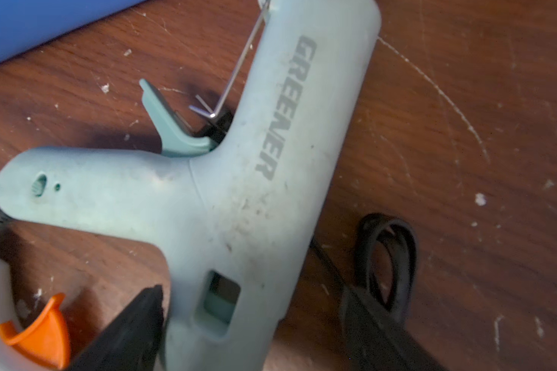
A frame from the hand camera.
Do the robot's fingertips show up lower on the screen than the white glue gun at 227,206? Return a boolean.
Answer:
true
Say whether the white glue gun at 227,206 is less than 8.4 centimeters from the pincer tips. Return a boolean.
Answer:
true
